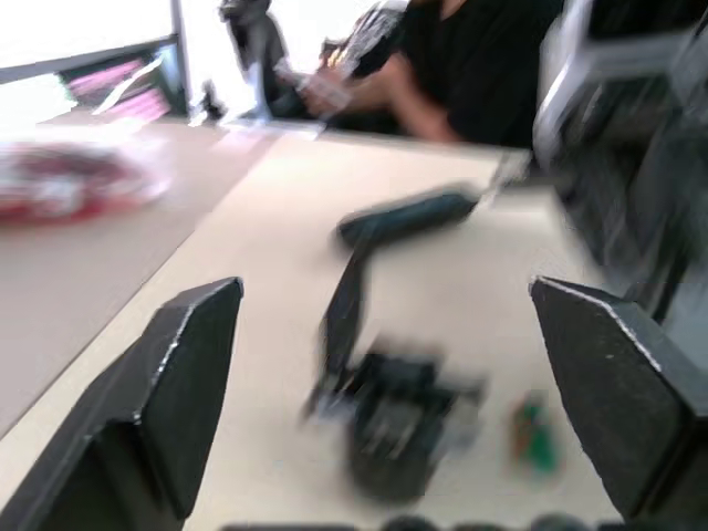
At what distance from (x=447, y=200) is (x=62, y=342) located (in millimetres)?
358

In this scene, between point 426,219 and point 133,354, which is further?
point 426,219

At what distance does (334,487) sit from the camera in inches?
8.88

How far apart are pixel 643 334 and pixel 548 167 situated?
14.4 centimetres

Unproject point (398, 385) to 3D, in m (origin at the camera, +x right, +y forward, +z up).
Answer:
(0.021, 0.208, -0.059)

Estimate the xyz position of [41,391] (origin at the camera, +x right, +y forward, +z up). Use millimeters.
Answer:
(-190, 261, -79)

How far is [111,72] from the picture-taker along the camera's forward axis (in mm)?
864

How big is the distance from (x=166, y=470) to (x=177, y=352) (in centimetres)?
1.7

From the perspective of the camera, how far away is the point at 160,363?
64 millimetres

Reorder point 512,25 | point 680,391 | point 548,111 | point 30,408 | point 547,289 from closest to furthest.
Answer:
point 680,391, point 547,289, point 548,111, point 30,408, point 512,25

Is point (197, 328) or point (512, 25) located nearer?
point (197, 328)

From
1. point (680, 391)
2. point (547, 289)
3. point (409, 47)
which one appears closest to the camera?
point (680, 391)

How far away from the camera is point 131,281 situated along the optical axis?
35.7cm

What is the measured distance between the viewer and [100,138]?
464mm

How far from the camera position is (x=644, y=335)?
0.07 meters

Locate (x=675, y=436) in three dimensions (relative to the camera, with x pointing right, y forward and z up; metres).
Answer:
(0.044, 0.059, -0.024)

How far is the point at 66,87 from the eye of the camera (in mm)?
801

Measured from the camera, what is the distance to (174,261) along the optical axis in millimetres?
387

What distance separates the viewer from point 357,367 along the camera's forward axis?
213 millimetres

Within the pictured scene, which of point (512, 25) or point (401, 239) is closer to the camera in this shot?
point (401, 239)

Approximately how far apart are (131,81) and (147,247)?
68.6 centimetres

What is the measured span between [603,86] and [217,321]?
0.544ft
